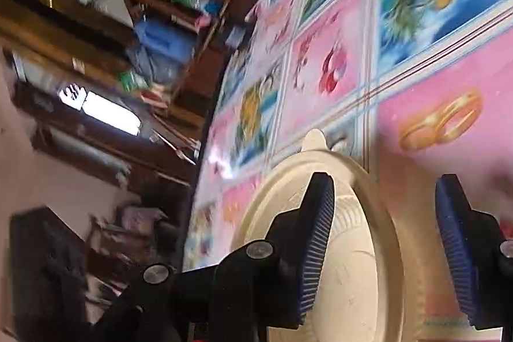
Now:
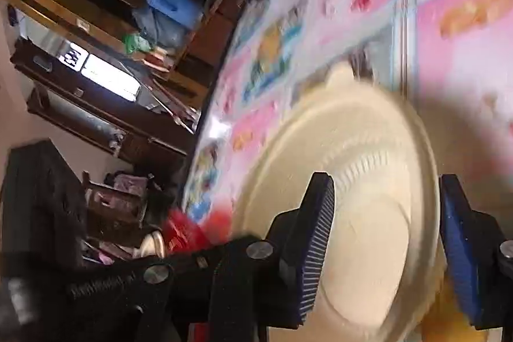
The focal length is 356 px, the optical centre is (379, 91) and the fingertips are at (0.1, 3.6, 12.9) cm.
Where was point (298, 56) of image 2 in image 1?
[274, 133]
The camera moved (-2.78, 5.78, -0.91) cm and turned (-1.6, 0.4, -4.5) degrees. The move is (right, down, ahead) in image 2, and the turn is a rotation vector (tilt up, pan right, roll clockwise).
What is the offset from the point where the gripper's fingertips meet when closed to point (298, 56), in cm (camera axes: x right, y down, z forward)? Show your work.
In image 1: (274, 133)
Lens distortion: small
Without the rotation = (274, 133) rotated by (1.6, -0.4, 4.5) degrees = (269, 115)
Disparity in y = 115 - 56 = 59 px
Pixels from centre = 115 - 91 = 24 px
Depth = (focal length * move down - pixels from centre * move ahead) / disparity = (356 * 5.78 - 24 * (-0.91)) / 59 = (2057.68 - (-21.84)) / 59 = 2079.52 / 59 = 35.2 cm
Right of the camera ~ -8.3 cm
Down from the camera ~ -3.5 cm
From the fingertips = (right, down, depth) - fingertips = (-8.3, -3.5, 35.2) - (0.1, 3.6, 12.9) = (-8.4, -7.1, 22.3) cm
Between the fingers? no
